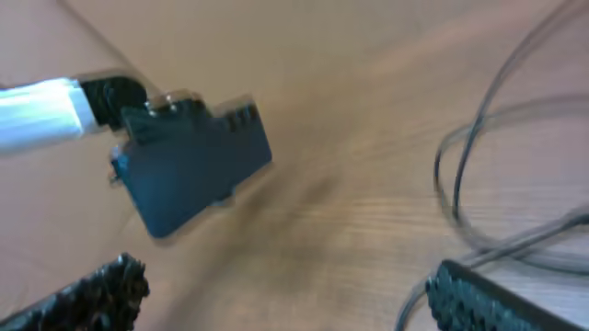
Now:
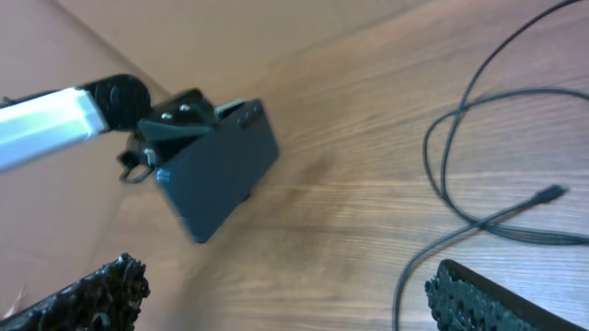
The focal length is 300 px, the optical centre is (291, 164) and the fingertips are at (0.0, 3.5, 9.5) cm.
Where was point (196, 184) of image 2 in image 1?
[165, 175]
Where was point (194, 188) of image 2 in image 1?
[161, 179]
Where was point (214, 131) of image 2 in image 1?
[196, 125]
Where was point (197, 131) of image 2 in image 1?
[177, 124]
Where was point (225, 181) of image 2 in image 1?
[201, 178]
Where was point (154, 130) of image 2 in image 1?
[132, 115]
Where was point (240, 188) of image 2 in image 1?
[220, 189]
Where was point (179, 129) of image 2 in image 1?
[158, 117]
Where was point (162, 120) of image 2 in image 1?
[143, 107]
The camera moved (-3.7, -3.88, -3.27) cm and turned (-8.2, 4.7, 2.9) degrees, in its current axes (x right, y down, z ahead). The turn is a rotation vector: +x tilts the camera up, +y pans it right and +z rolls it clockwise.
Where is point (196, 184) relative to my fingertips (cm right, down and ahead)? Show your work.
Match in image 1: (165, 175)
Lens distortion: small
With the camera's turn undone = (165, 175) rotated by (8.2, -4.7, -2.9) degrees = (134, 139)
Disparity in x = 134 - 196 = -62 px
Pixels from centre = 134 - 291 = -157 px
Depth = (focal length * move right - pixels from centre * move ahead) / disparity = (300 * (-3.7) - (-157) * (-3.27)) / (-62) = (-1110 - 513.39) / (-62) = -1623.39 / (-62) = 26.2 cm
Right of the camera = (x - centre x) * depth / focal length = (196 - 291) * 26.2 / 300 = -8.3 cm
Down from the camera = (y - centre y) * depth / focal length = (184 - 164) * 26.2 / 300 = 1.7 cm
From the fingertips = (right, down, depth) - fingertips = (-8.3, 1.7, 26.2) - (0.0, 3.5, 9.5) = (-8.3, -1.8, 16.7) cm
Would closing now pinch that exact spot? no
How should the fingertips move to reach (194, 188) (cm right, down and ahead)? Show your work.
Match in image 1: (161, 179)
Lens distortion: small
With the camera's turn undone = (161, 179) rotated by (8.2, -4.7, -2.9) degrees = (130, 143)
Disparity in x = 130 - 194 = -64 px
Pixels from centre = 130 - 291 = -161 px
Depth = (focal length * move right - pixels from centre * move ahead) / disparity = (300 * (-3.7) - (-161) * (-3.27)) / (-64) = (-1110 - 526.47) / (-64) = -1636.47 / (-64) = 25.6 cm
Right of the camera = (x - centre x) * depth / focal length = (194 - 291) * 25.6 / 300 = -8.3 cm
Down from the camera = (y - centre y) * depth / focal length = (188 - 164) * 25.6 / 300 = 2.0 cm
From the fingertips = (right, down, depth) - fingertips = (-8.3, 2.0, 25.6) - (0.0, 3.5, 9.5) = (-8.3, -1.5, 16.1) cm
Would closing now pinch that exact spot? no
